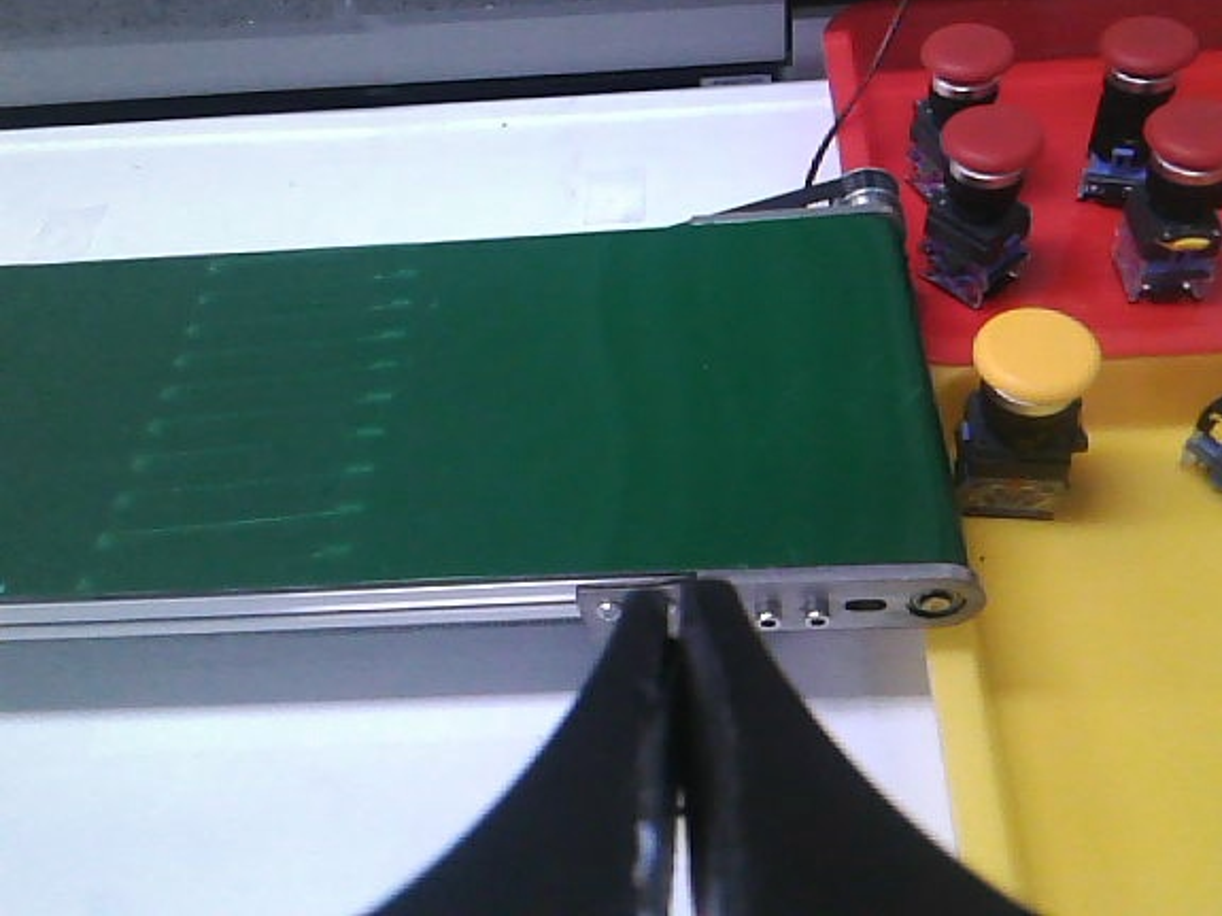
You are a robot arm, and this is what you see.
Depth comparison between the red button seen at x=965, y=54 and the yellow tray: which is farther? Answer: the red button
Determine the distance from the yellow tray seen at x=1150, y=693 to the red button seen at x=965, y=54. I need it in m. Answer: 0.255 metres
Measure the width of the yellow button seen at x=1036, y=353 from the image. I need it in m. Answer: 0.037 metres
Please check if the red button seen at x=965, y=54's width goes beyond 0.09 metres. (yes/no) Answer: no
